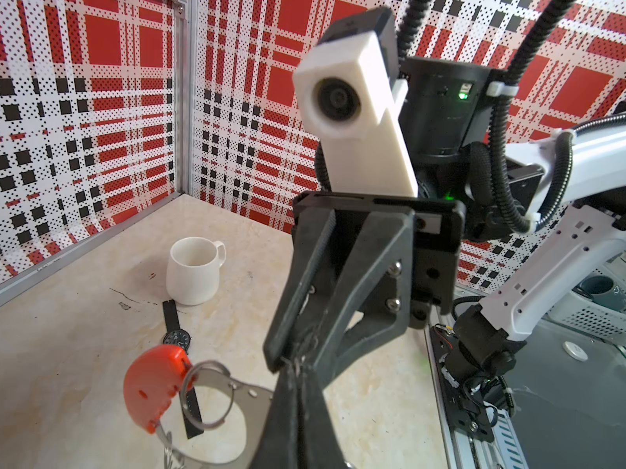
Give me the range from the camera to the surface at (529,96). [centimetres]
Depth: 55.8 centimetres.
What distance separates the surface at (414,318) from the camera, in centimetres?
15.5 centimetres or so.
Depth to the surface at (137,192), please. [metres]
It's about 0.660 metres away.
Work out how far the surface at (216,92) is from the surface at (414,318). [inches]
~28.2 inches
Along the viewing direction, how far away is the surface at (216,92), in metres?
Approximately 0.668 metres.
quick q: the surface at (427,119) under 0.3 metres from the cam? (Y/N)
Y
